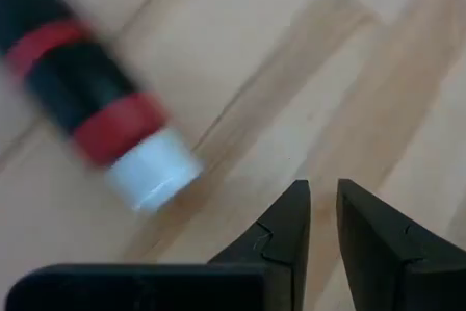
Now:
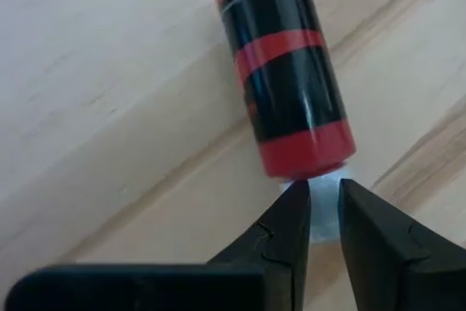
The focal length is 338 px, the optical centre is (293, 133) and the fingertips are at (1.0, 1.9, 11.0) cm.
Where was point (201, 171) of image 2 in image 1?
[15, 167]
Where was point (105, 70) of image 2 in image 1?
out of view
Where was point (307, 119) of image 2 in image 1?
[97, 98]
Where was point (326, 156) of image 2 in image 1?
[127, 126]
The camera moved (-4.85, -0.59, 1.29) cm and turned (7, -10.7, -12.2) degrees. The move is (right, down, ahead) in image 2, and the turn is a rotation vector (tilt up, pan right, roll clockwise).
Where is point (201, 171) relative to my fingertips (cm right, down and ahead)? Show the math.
Match in image 1: (15, 167)
Lens distortion: small
Without the rotation = (15, 167) rotated by (-7, 10.7, 12.2) degrees = (101, 155)
Disparity in x = 101 - 201 = -100 px
Pixels from centre = 101 - 293 = -192 px
Depth = (focal length · move right - pixels from centre · move ahead) / disparity = (338 · (-4.85) - (-192) · 1.29) / (-100) = (-1639.3 - (-247.68)) / (-100) = -1391.62 / (-100) = 13.9 cm
Right of the camera = (x - centre x) · depth / focal length = (201 - 293) · 13.9 / 338 = -3.8 cm
Down from the camera = (y - centre y) · depth / focal length = (171 - 133) · 13.9 / 338 = 1.6 cm
From the fingertips = (right, down, depth) - fingertips = (-3.8, 1.6, 13.9) - (1.0, 1.9, 11.0) = (-4.8, -0.3, 2.9) cm
Between the fingers? no
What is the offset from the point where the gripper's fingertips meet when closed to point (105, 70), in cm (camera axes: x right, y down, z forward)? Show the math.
Match in image 1: out of view, so can't triangulate
Depth by eye ≈ 13.5 cm
Right of the camera = (x - centre x) · depth / focal length = (105 - 293) · 13.5 / 338 = -7.5 cm
Down from the camera = (y - centre y) · depth / focal length = (70 - 133) · 13.5 / 338 = -2.5 cm
From the fingertips = (right, down, depth) - fingertips = (-7.5, -2.5, 13.5) - (1.0, 1.9, 11.0) = (-8.5, -4.4, 2.5) cm
Between the fingers? no
